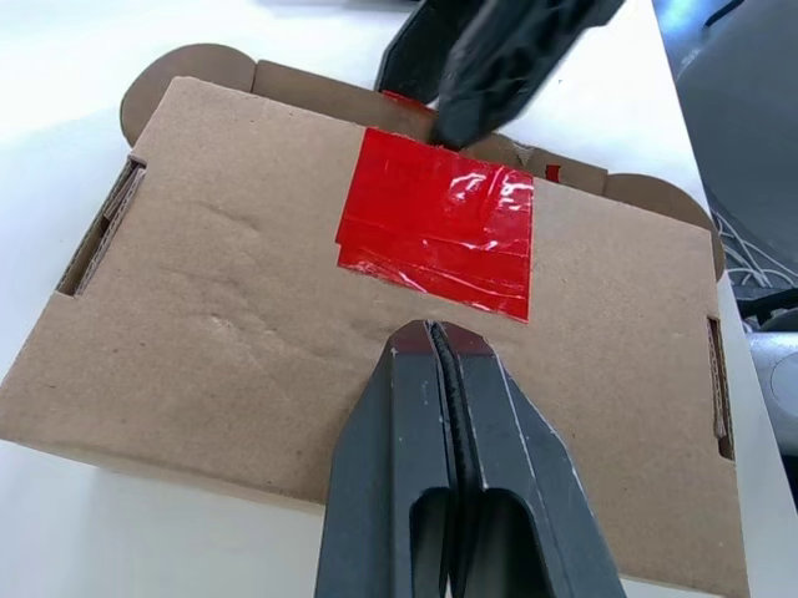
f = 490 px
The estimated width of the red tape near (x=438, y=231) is 4.6 cm.
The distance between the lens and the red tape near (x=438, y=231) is 11.7 cm.
